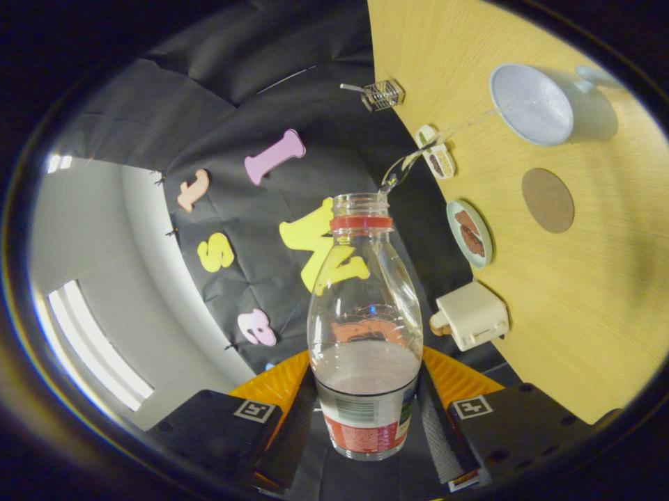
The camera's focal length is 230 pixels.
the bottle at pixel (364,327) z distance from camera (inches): 3.7
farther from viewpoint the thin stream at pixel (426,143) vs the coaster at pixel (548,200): thin stream
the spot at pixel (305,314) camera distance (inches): 38.6
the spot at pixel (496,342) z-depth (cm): 57.0
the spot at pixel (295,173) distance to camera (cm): 83.9
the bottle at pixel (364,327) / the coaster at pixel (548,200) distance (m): 0.273
